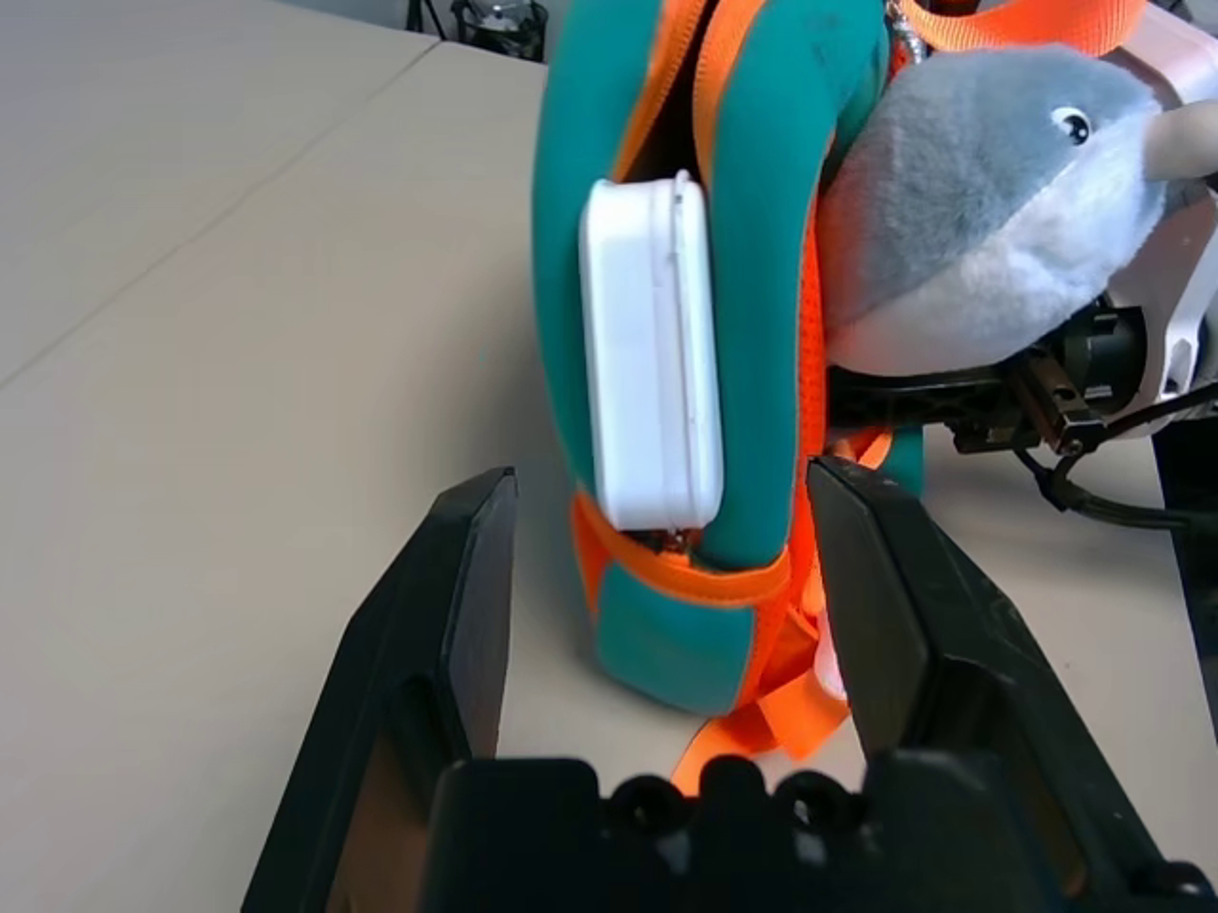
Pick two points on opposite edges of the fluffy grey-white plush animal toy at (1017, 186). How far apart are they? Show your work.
True size ≈ 6.2 cm
Edges: (1008, 51), (1029, 343)
Size in pixels = √((1029 − 1008)² + (343 − 51)²) = 293 px
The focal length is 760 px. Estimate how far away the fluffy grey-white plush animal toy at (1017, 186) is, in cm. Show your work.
Depth = focal length × true size ÷ size in pixels = 760 × 6.2 ÷ 293 = 16.1 cm
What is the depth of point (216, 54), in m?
0.60
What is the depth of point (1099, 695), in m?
0.34
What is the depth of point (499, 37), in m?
2.04
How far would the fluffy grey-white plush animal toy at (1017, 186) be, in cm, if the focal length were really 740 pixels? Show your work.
Depth = focal length × true size ÷ size in pixels = 740 × 6.2 ÷ 293 = 15.7 cm
